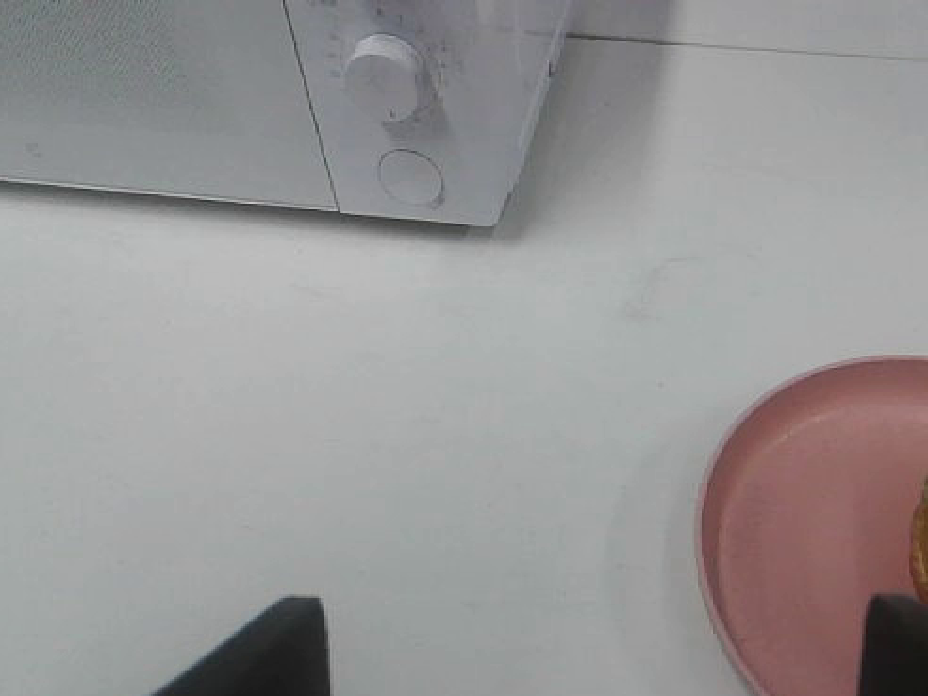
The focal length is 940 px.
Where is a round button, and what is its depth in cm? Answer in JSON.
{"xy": [410, 178], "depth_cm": 50.9}
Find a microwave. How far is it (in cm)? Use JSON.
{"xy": [372, 108], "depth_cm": 45.9}
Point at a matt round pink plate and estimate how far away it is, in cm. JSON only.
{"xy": [815, 480], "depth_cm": 42.0}
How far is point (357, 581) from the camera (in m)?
0.402
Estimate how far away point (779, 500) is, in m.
0.413
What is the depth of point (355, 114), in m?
0.483
